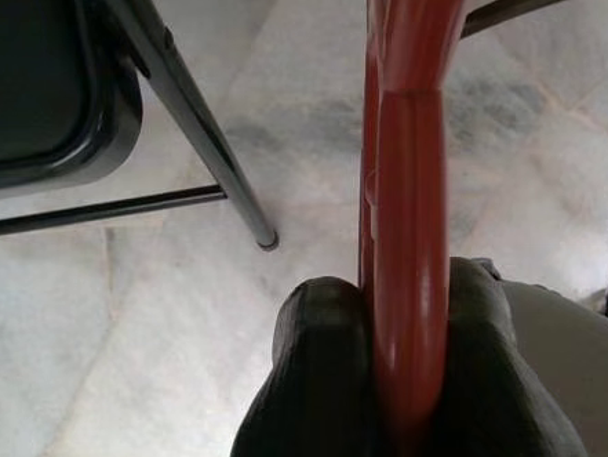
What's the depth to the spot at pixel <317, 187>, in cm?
64 cm
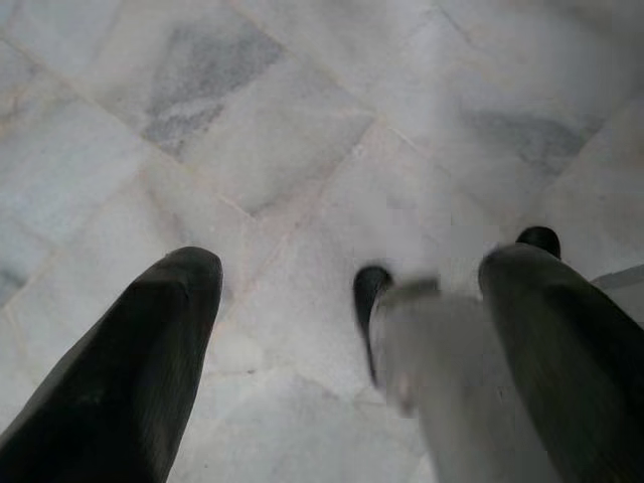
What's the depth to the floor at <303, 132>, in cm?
63 cm
